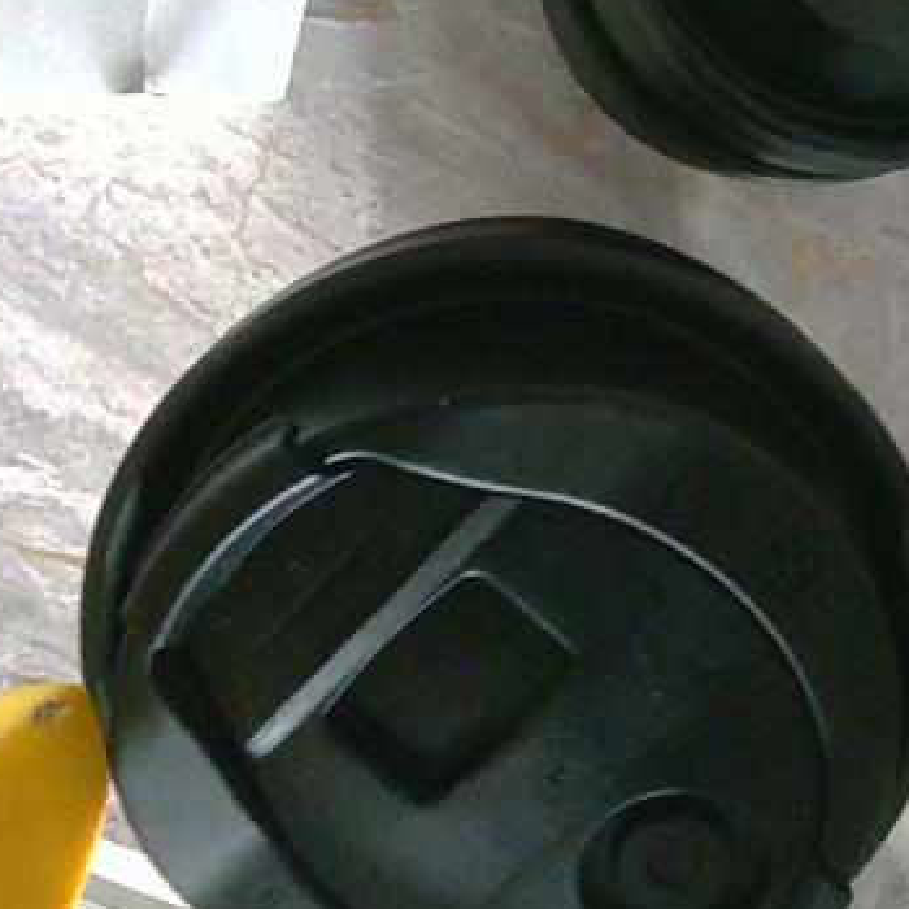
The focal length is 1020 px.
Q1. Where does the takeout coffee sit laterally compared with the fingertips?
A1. 0.2 inches to the left

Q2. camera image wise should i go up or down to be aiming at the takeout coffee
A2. up

